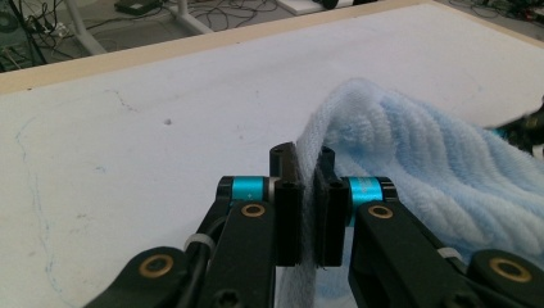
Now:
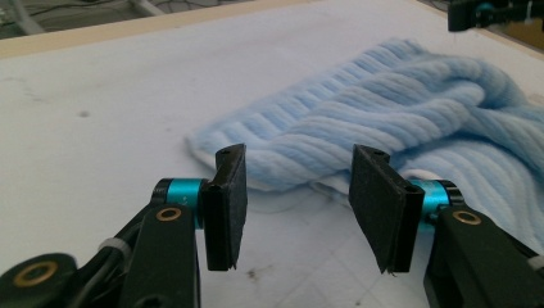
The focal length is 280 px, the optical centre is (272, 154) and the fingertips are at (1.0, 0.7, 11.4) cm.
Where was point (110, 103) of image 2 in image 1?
[189, 112]
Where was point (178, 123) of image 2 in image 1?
[249, 132]
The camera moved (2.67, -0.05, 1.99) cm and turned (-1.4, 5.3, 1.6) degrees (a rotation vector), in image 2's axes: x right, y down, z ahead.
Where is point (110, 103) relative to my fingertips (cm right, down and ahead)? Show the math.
Match in image 1: (189, 112)
Lens distortion: small
Without the rotation = (189, 112) rotated by (1.4, -5.3, -1.6) degrees = (158, 106)
Disparity in x = 158 - 110 = 48 px
Pixels from centre = 158 - 272 = -114 px
Depth = (focal length * move right - pixels from centre * move ahead) / disparity = (280 * 2.67 - (-114) * 1.99) / 48 = (747.6 - (-226.86)) / 48 = 974.46 / 48 = 20.3 cm
Right of the camera = (x - centre x) * depth / focal length = (110 - 272) * 20.3 / 280 = -11.7 cm
Down from the camera = (y - centre y) * depth / focal length = (103 - 154) * 20.3 / 280 = -3.7 cm
Offset = (right, down, depth) - fingertips = (-11.7, -3.7, 20.3) - (1.0, 0.7, 11.4) = (-12.7, -4.4, 8.9) cm
Would closing now pinch that exact spot? no
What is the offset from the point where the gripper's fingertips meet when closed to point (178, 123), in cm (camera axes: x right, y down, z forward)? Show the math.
Match in image 1: (249, 132)
Lens distortion: small
Without the rotation = (249, 132) rotated by (1.4, -5.3, -1.6) degrees = (222, 126)
Disparity in x = 222 - 178 = 44 px
Pixels from centre = 222 - 272 = -50 px
Depth = (focal length * move right - pixels from centre * move ahead) / disparity = (280 * 2.67 - (-50) * 1.99) / 44 = (747.6 - (-99.5)) / 44 = 847.1 / 44 = 19.3 cm
Right of the camera = (x - centre x) * depth / focal length = (178 - 272) * 19.3 / 280 = -6.5 cm
Down from the camera = (y - centre y) * depth / focal length = (123 - 154) * 19.3 / 280 = -2.1 cm
Offset = (right, down, depth) - fingertips = (-6.5, -2.1, 19.3) - (1.0, 0.7, 11.4) = (-7.5, -2.8, 7.9) cm
Would closing now pinch that exact spot? no
